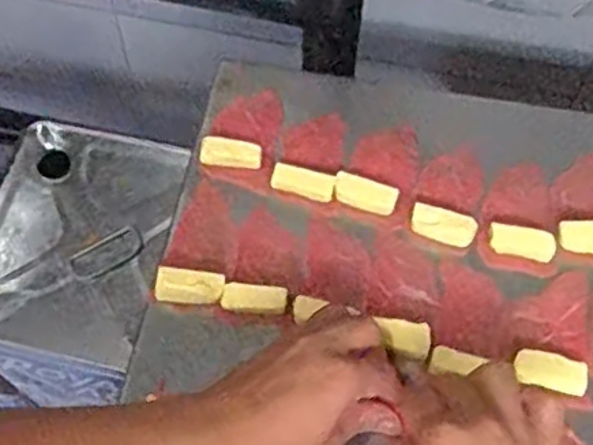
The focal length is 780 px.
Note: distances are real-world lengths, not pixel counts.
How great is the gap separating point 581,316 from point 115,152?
498 millimetres

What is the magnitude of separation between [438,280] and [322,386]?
0.527ft

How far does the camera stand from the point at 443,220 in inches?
22.80

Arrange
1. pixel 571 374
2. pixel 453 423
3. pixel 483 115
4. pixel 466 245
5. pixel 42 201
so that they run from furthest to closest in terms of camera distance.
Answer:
pixel 42 201
pixel 483 115
pixel 466 245
pixel 571 374
pixel 453 423

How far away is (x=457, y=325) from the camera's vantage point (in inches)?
21.80

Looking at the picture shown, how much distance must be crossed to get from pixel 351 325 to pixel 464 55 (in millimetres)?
558

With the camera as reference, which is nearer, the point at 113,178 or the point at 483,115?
the point at 483,115

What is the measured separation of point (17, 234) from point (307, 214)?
338 mm

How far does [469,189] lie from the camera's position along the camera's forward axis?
0.603m

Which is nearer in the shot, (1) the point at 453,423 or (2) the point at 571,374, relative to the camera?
(1) the point at 453,423

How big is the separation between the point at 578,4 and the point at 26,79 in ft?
2.870

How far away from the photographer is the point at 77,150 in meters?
0.821

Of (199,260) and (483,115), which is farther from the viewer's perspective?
(483,115)

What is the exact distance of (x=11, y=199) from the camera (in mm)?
784

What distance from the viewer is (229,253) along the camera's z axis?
1.878 feet

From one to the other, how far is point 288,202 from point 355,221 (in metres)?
0.053

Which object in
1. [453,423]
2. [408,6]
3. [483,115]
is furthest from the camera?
[408,6]

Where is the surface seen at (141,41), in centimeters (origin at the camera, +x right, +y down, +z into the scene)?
(-23.7, -27.5, 118.9)

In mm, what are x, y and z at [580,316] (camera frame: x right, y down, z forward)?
(201, 66, 555)

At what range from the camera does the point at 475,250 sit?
0.585m

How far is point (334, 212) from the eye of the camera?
59.1cm

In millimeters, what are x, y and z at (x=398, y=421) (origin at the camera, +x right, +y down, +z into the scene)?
(65, 126, 495)

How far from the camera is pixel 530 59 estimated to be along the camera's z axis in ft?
3.103
